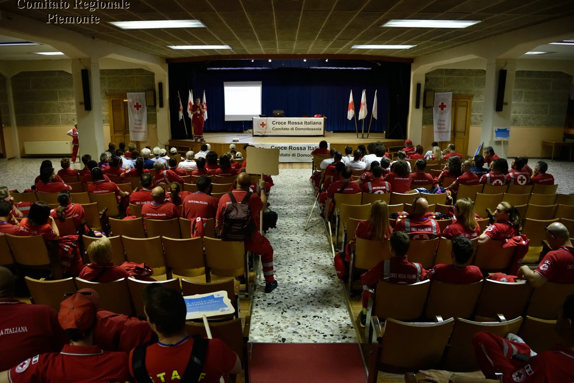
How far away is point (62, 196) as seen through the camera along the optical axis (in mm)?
4566

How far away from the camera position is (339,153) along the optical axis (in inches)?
297

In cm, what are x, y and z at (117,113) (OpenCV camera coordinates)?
(-669, -309, 1575)

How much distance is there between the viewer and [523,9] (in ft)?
20.8

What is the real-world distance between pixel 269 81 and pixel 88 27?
10761mm

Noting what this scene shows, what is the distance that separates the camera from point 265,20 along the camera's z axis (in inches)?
289

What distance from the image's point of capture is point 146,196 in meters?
5.42

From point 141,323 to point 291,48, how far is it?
1085 centimetres

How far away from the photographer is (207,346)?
6.30 feet

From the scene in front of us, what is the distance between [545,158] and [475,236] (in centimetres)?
1458

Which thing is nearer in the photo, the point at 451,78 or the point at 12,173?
the point at 12,173

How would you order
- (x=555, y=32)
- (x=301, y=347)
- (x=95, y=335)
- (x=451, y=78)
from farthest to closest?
(x=451, y=78) > (x=555, y=32) > (x=301, y=347) > (x=95, y=335)

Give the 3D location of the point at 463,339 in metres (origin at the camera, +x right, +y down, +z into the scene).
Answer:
(1.11, 0.94, 2.55)

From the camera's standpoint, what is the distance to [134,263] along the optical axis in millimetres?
3634

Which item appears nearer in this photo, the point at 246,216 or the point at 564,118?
the point at 246,216

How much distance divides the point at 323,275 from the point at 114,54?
348 inches

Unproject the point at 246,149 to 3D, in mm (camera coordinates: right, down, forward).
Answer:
(-531, -559, 5303)

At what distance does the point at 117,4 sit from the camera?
5.80m

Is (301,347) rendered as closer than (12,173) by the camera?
Yes

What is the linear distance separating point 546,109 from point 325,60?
8.78 m

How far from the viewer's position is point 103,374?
186 centimetres

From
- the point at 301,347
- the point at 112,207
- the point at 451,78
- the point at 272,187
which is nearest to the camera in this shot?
the point at 301,347

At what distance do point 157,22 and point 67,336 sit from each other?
667 cm
